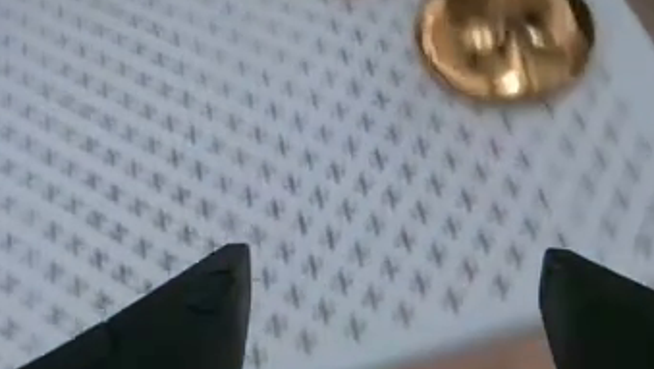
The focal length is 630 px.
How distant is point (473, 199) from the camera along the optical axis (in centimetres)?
20.7

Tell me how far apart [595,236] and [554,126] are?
0.134ft

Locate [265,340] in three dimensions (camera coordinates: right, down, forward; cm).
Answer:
(-1.9, 4.8, 19.6)

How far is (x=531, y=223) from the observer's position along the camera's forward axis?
201 mm

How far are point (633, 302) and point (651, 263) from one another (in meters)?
0.128

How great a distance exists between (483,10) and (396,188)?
0.251ft

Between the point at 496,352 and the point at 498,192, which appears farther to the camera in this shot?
the point at 496,352

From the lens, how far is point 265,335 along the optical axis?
197mm

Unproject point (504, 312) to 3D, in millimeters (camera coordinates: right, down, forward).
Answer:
(54, 39, 191)

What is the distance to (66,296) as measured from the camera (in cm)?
21.1

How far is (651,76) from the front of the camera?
0.216 meters

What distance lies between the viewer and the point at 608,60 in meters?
0.221

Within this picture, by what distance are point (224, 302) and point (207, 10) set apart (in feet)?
0.638

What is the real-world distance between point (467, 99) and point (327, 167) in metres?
0.056

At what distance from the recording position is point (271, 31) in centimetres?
24.7

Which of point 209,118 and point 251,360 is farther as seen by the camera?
point 209,118

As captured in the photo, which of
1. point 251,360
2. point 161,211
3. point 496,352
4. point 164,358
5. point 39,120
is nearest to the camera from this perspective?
point 164,358

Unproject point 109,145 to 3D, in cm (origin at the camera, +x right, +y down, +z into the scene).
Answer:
(-8.1, -1.4, 23.4)

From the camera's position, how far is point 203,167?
225 millimetres

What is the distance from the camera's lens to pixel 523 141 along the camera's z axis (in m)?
0.213

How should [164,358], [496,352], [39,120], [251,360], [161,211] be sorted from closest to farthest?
[164,358] → [251,360] → [161,211] → [39,120] → [496,352]

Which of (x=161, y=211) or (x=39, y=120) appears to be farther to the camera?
(x=39, y=120)

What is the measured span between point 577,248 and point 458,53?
8.1 cm
